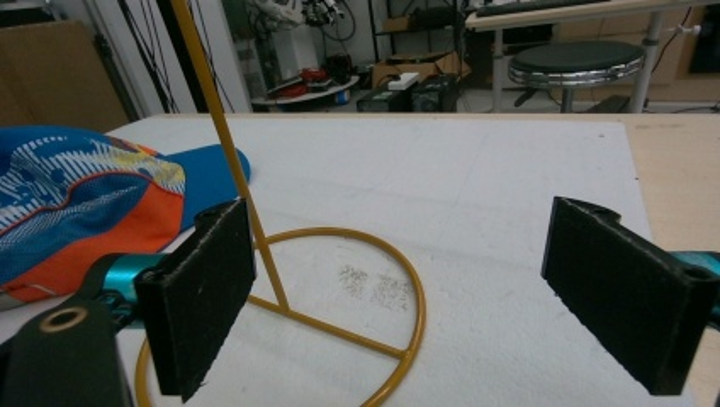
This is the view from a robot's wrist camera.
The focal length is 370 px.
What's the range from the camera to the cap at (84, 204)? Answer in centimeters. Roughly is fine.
Roughly 27 centimeters
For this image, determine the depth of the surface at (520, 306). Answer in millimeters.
Roughly 192 millimeters
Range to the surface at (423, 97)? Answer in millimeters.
Roughly 1775 millimeters
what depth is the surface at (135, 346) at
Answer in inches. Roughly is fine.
Roughly 8 inches
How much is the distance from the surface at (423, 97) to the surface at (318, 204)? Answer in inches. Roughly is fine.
Roughly 62 inches
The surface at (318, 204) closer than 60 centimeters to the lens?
Yes
